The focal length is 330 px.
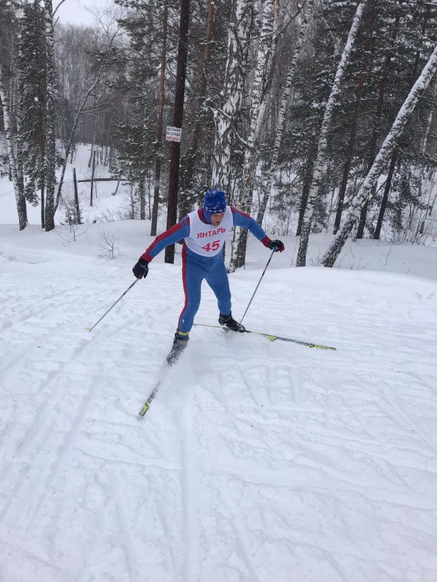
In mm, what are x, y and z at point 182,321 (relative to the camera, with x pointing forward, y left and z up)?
(3863, 417, -358)

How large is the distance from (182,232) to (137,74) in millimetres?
14119

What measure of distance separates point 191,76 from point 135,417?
13.8 meters

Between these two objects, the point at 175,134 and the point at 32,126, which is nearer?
the point at 175,134

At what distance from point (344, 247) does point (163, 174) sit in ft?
41.0

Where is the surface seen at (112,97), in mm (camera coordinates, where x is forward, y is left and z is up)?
(20297, 6435, 11742)

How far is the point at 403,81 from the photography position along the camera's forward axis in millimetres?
14023

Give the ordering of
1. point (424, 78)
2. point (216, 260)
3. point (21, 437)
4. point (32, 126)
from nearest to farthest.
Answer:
point (21, 437)
point (216, 260)
point (424, 78)
point (32, 126)

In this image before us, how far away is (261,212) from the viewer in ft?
48.6

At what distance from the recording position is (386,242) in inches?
635

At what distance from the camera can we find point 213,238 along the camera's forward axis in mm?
3752

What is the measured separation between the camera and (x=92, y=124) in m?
43.4

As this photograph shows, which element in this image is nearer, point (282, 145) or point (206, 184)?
point (206, 184)

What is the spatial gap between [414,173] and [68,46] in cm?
3717

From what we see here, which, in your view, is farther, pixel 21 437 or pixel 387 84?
pixel 387 84

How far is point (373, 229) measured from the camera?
62.0 ft

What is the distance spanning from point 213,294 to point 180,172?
8.45 metres

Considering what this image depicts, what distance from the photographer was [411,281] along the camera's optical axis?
19.5 ft

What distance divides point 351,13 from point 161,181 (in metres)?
13.5

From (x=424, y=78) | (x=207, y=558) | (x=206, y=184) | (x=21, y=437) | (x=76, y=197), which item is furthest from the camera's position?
(x=76, y=197)

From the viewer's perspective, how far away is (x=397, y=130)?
7.66m

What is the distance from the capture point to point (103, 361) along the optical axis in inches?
147

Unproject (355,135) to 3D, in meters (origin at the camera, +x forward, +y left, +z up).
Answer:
(16.34, -6.71, 7.60)
